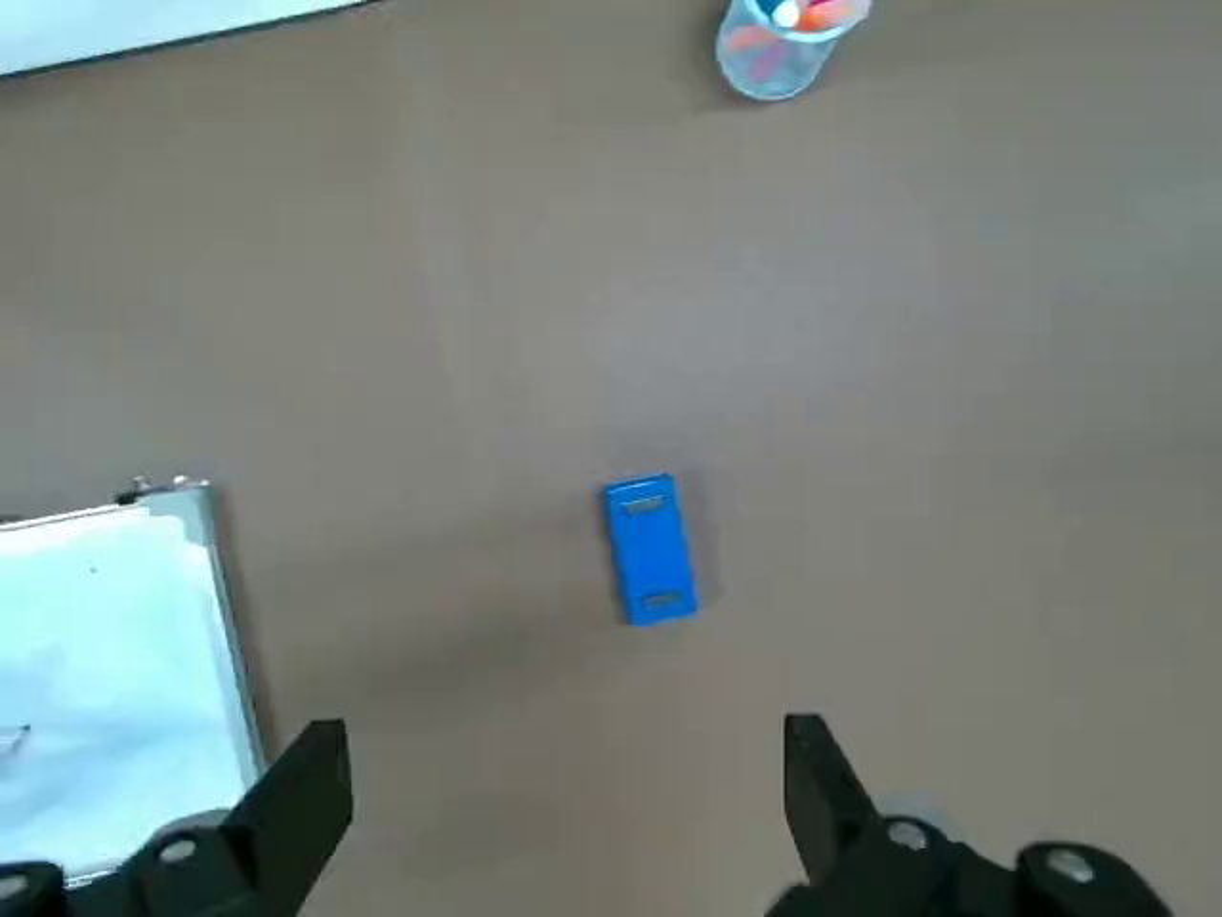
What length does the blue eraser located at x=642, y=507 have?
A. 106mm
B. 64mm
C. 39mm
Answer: A
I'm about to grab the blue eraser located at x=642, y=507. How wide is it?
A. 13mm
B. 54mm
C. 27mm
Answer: B
